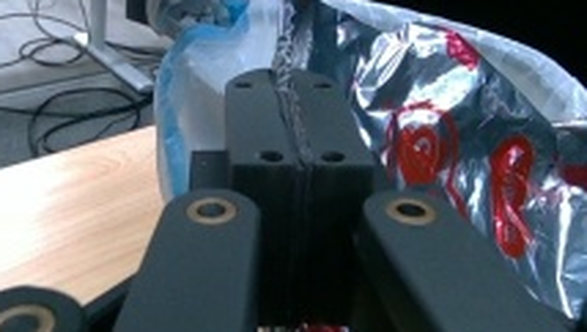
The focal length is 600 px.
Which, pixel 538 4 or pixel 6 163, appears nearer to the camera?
pixel 538 4

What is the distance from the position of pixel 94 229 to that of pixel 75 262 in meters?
0.044

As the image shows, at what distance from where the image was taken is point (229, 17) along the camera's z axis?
322mm

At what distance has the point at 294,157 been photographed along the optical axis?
90 mm

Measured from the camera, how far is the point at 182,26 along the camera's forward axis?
30.1 cm

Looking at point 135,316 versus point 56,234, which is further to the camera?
point 56,234

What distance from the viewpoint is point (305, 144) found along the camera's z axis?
0.310 feet

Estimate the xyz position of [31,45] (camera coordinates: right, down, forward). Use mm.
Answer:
(-1003, -462, 2164)

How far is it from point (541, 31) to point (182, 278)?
4.342 ft

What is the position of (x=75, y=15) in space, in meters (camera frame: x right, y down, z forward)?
(-0.928, -0.642, 2.416)

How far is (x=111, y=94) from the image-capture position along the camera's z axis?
1.979 m

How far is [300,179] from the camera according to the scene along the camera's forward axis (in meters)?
0.089

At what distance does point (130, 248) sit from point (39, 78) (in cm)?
169.0

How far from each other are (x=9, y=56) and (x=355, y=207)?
7.466 feet

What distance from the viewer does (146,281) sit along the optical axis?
6.4 centimetres

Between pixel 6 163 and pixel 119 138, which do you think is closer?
pixel 119 138

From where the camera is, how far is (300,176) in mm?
89
